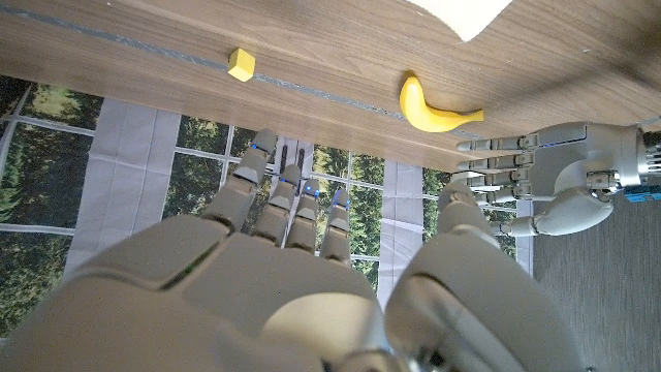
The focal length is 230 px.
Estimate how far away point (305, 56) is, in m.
0.305
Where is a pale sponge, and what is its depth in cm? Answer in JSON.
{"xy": [467, 14], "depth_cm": 19.1}
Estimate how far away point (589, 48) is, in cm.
24.3
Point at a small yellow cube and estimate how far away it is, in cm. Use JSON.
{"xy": [242, 61], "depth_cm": 30.6}
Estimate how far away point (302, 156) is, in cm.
63.9
